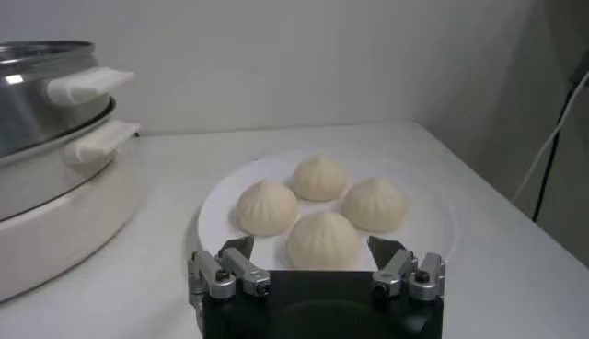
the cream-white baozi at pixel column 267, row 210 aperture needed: 7.8 cm
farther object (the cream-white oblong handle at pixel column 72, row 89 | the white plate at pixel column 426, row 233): the white plate
